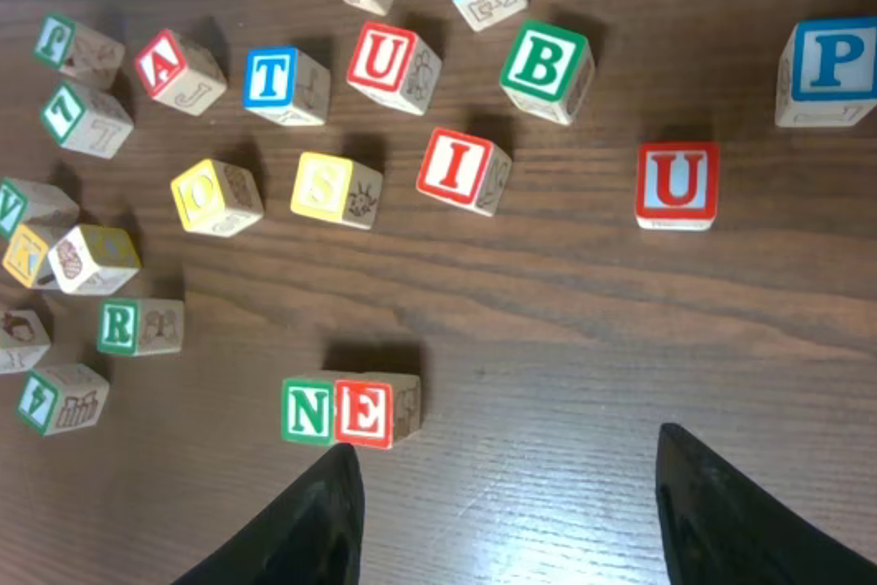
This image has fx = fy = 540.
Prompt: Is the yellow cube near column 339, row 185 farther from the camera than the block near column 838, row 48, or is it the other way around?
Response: the yellow cube

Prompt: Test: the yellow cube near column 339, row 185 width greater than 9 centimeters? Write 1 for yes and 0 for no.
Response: 0

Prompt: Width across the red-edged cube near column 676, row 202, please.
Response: 2.9 centimeters

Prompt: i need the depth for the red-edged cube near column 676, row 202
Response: 20.7 centimeters

